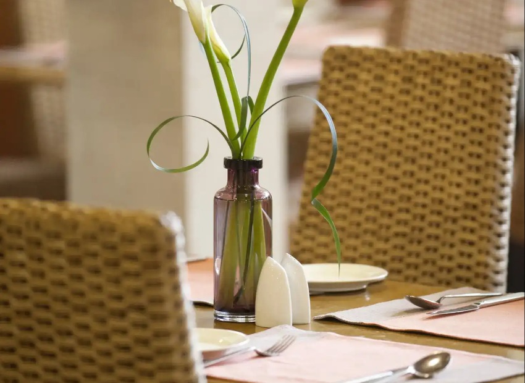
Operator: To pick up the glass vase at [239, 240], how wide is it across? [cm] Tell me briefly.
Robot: The glass vase at [239, 240] measures 7.2 centimetres across.
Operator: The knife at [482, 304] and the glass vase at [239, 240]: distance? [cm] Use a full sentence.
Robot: In the real scene, the knife at [482, 304] and the glass vase at [239, 240] are separated by 34.5 centimetres, point to point.
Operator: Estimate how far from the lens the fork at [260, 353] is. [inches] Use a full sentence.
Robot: Seen from the camera, the fork at [260, 353] lies at a depth of 64.5 inches.
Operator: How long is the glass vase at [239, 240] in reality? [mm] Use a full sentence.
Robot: The estimate for the length of the glass vase at [239, 240] is 202 millimetres.
